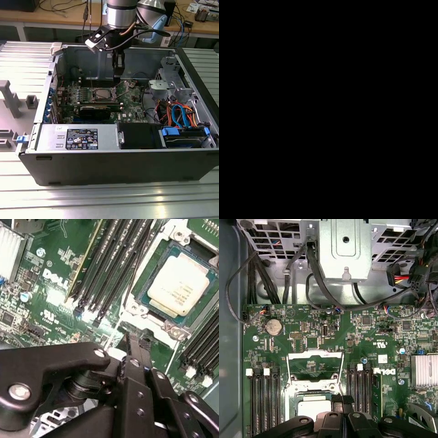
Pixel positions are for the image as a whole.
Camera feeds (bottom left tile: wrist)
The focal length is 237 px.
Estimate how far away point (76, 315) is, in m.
0.22
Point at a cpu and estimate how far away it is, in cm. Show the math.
Position in the image: (182, 284)
Edge pixels: (157, 272), (199, 300)
Size in pixels = sqrt((199 - 157)^2 + (300 - 272)^2) = 50 px
Physical size ≈ 4.3 cm
Distance = focal length * physical size / size in pixels = 237 * 4.3 / 50 = 20.4 cm
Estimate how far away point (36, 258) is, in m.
0.21
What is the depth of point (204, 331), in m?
0.23
